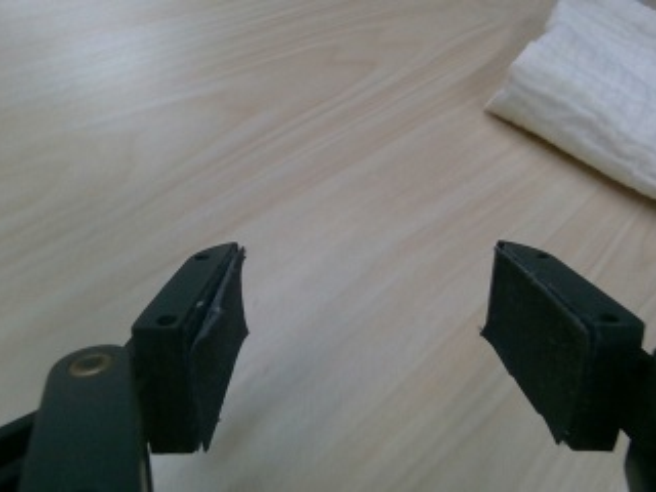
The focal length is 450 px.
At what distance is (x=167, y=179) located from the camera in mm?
177

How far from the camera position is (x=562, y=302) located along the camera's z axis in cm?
7.5

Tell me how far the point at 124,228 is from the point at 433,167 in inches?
5.36

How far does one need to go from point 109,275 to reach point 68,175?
4.9cm

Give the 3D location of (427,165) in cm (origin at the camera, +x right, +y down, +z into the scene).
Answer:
(4.7, -3.8, 20.8)

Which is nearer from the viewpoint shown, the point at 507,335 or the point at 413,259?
the point at 507,335

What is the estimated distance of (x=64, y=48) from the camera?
205 mm

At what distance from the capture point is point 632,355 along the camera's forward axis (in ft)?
0.221

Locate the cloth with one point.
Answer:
[648,113]

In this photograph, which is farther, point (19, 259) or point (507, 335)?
point (19, 259)

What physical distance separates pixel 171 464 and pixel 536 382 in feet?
0.330

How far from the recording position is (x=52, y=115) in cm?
18.3

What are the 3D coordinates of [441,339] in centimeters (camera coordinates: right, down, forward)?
(4.1, 3.4, 16.2)

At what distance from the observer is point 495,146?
0.736ft

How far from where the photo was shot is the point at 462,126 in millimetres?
228

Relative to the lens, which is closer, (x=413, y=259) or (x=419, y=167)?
(x=413, y=259)

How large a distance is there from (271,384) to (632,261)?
169 mm

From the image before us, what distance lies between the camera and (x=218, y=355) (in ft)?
0.272
